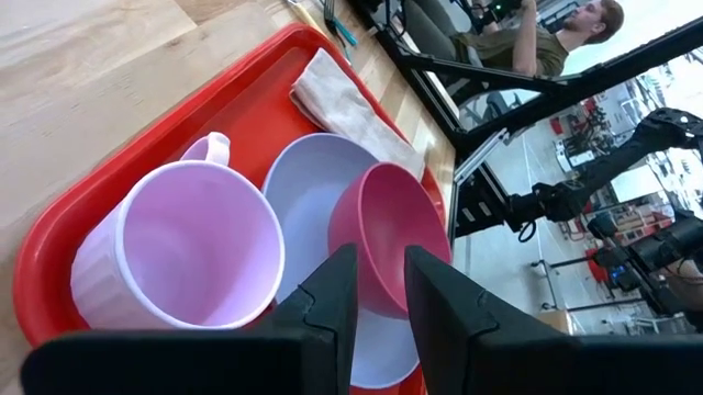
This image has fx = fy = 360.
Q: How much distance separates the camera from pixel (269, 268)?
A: 0.7 ft.
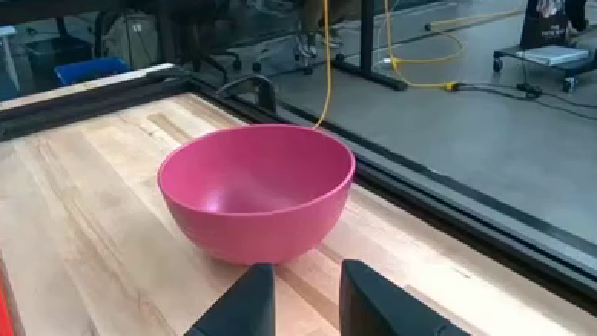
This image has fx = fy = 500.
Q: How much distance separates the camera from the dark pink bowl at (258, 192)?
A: 1.4 ft.
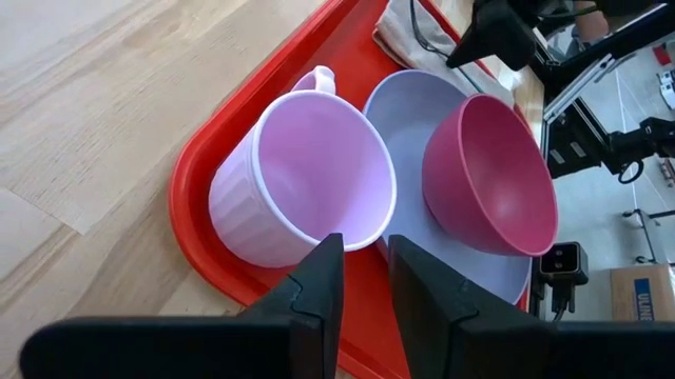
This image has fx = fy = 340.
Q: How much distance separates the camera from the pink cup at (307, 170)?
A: 0.8 ft.
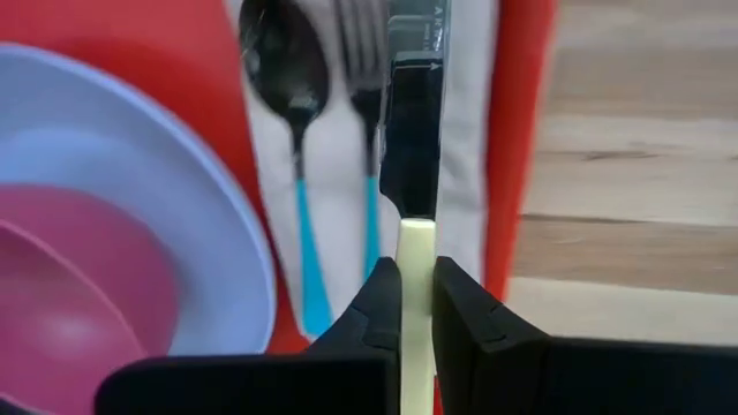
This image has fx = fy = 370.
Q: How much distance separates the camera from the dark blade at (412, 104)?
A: 0.3 ft.
